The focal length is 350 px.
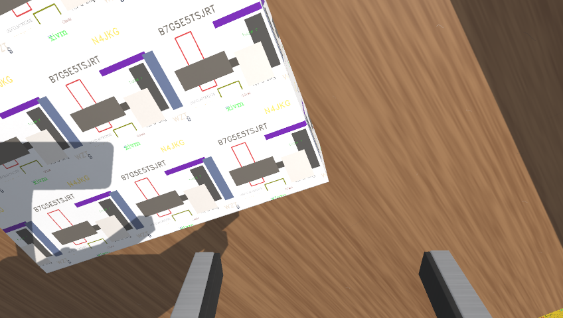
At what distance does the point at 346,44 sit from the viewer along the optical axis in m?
0.198

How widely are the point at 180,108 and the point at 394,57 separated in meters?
0.125

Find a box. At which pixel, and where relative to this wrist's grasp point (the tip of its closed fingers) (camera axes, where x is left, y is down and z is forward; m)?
(143, 121), offset (0.080, -0.052, 0.059)

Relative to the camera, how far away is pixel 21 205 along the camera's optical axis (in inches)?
7.58

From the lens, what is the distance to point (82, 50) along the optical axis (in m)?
0.152

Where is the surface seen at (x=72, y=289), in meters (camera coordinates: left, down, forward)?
(0.178, 0.111, 0.294)

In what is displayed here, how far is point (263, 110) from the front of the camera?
0.547ft

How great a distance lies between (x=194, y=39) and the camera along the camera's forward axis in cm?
15.1

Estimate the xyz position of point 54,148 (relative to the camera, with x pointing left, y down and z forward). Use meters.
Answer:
(0.116, -0.006, 0.175)

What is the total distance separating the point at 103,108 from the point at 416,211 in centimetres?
21.7

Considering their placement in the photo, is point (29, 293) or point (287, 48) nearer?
point (287, 48)

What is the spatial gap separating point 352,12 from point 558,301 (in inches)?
12.50

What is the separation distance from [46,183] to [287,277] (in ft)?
0.619

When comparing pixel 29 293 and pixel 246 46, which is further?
pixel 29 293

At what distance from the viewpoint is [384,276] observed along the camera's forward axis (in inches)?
11.43

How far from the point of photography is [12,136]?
0.564 feet

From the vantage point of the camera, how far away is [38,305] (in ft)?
0.996

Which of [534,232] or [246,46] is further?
[534,232]
